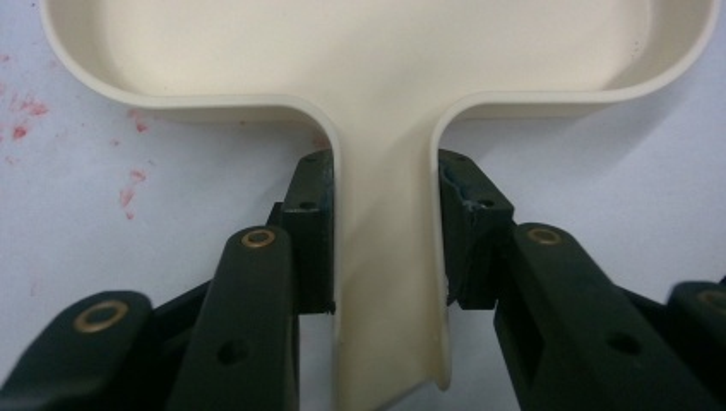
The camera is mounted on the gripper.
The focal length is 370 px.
Where along the depth axis is the point at (375, 393), counting from the camera in cm? Number only.

9.6

Can you measure the point at (418, 79) to the point at (533, 45) in cm? Number only.

3.3

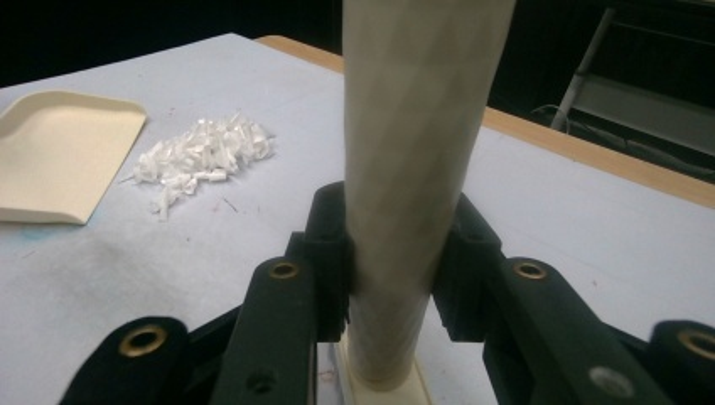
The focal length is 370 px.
Where along the depth axis is the point at (103, 272), counting from the camera in cm? Number only.

25.2

Can you measure the point at (693, 105) to the point at (569, 108) in cm? Number only.

38.8

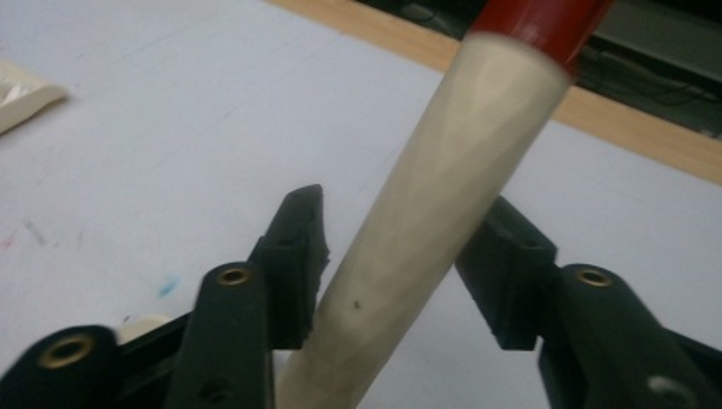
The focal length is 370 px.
Where along the depth axis is the point at (176, 292), counting from the camera in cm? Number only.

19.0

Can you measure the point at (167, 161) to the point at (227, 171) in cm? Number only.

4.1

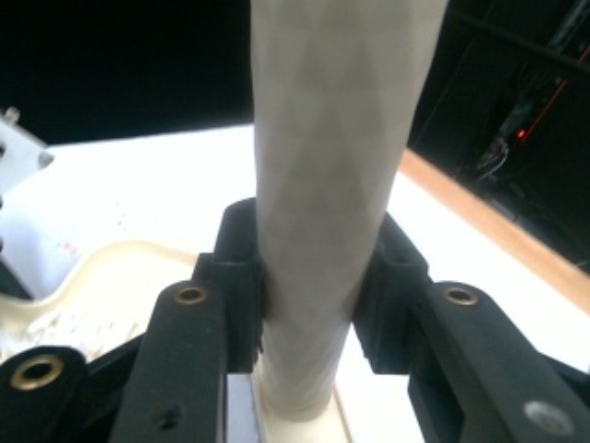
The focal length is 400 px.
Where along the depth axis is the point at (314, 281), counting from the camera in cm? Number only.

8.0

Can you measure the point at (133, 157) to the point at (360, 379) in cm? Number only.

27.8

